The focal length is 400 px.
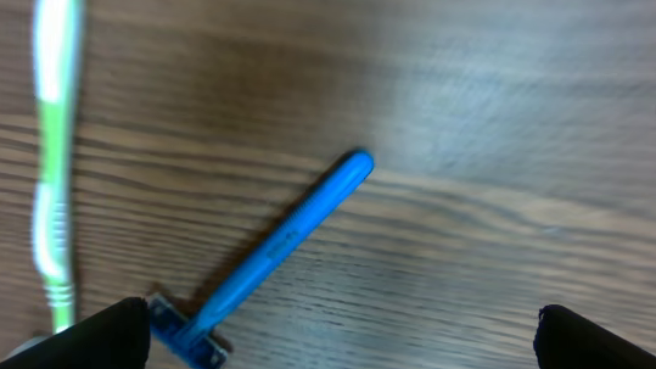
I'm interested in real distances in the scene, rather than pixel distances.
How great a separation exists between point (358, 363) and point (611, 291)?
108 millimetres

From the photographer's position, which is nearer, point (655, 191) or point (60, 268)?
point (655, 191)

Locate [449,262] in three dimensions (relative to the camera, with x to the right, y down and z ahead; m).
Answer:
(0.049, 0.031, 0.157)

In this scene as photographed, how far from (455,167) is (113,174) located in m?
0.137

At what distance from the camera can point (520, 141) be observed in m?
0.145

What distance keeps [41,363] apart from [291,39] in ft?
0.394

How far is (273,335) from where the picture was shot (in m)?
0.171

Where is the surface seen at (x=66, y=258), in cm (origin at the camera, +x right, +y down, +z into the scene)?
(-10.9, 3.1, 16.9)

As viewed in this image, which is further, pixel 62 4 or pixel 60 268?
pixel 60 268

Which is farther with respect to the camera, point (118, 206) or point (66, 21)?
point (118, 206)

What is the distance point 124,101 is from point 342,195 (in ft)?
0.307

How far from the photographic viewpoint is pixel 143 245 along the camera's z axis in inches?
6.64

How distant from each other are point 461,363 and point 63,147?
185mm

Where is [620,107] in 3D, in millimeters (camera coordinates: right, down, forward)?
(108, -28, 139)

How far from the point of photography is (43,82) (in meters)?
0.152

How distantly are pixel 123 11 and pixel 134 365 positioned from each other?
0.127 metres

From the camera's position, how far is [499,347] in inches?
6.39

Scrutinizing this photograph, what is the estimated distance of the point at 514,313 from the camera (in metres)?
0.159

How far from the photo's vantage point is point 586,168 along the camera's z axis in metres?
0.145

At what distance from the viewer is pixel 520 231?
152 mm

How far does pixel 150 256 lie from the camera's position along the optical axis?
169 mm
